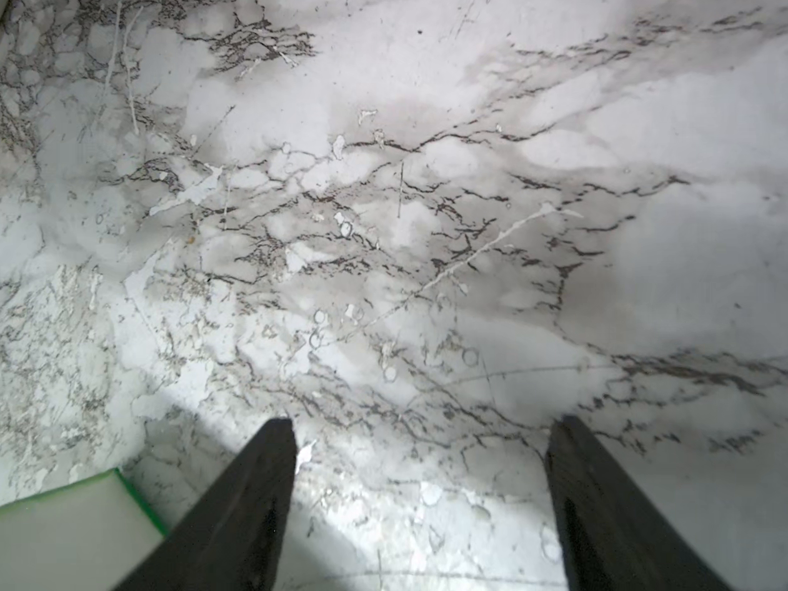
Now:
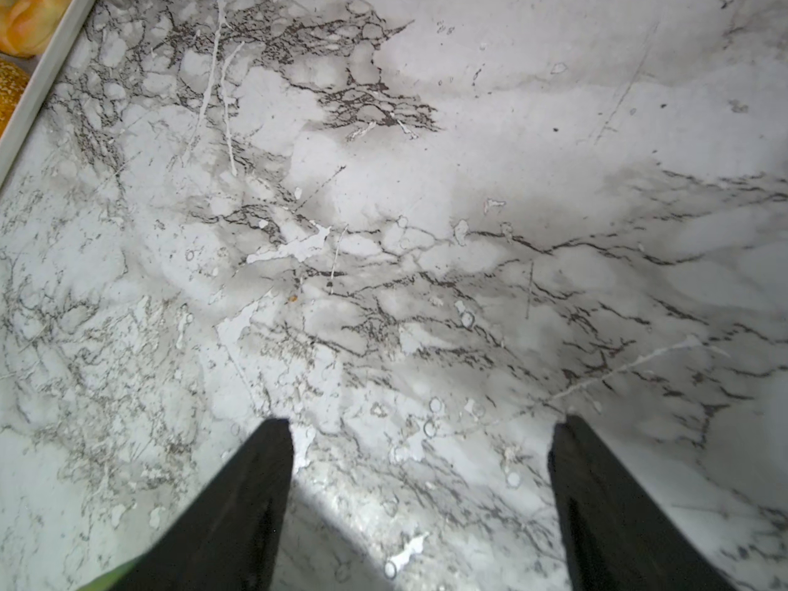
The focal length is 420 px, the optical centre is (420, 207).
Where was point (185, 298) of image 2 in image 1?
[96, 260]
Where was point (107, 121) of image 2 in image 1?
[24, 107]
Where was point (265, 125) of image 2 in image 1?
[163, 81]
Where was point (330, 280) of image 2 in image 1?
[223, 217]
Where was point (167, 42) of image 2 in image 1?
[75, 21]
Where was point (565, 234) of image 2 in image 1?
[430, 130]
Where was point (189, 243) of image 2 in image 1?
[98, 207]
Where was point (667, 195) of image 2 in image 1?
[521, 73]
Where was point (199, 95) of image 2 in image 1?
[104, 65]
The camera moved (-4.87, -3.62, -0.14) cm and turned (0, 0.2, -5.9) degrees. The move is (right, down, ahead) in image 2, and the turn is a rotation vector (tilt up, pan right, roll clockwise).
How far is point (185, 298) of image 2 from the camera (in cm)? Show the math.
In image 1: (96, 260)
Lens distortion: small
Corrected for the turn = (96, 260) rotated by (0, -0.2, 5.9) degrees = (90, 226)
Disparity in x = 90 - 185 = -95 px
Pixels from centre = 90 - 420 = -330 px
Depth = (focal length * move right - pixels from centre * move ahead) / disparity = (420 * (-4.87) - (-330) * (-0.14)) / (-95) = (-2045.4 - 46.2) / (-95) = -2091.6 / (-95) = 22.0 cm
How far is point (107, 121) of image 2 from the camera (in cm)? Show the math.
In image 1: (24, 107)
Lens distortion: small
Corrected for the turn = (24, 107) rotated by (0, -0.2, 5.9) degrees = (34, 66)
Disparity in x = 34 - 107 = -73 px
Pixels from centre = 34 - 420 = -386 px
Depth = (focal length * move right - pixels from centre * move ahead) / disparity = (420 * (-4.87) - (-386) * (-0.14)) / (-73) = (-2045.4 - 54.04) / (-73) = -2099.44 / (-73) = 28.8 cm
